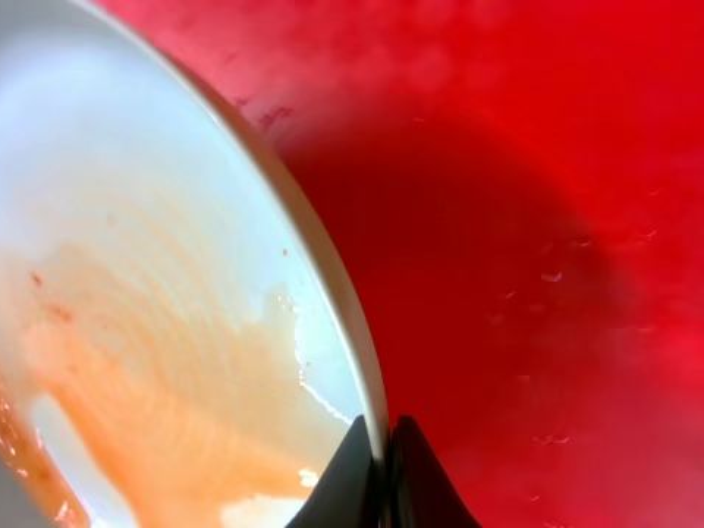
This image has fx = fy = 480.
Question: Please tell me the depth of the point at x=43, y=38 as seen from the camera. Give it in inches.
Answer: 4.6 in

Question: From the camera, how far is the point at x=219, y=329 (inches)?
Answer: 4.6 in

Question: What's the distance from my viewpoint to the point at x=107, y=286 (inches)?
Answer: 5.2 in

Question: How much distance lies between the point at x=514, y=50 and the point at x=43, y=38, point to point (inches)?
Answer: 4.8 in

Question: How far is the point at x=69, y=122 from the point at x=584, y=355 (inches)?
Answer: 6.0 in

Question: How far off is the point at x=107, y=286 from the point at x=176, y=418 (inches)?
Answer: 1.6 in

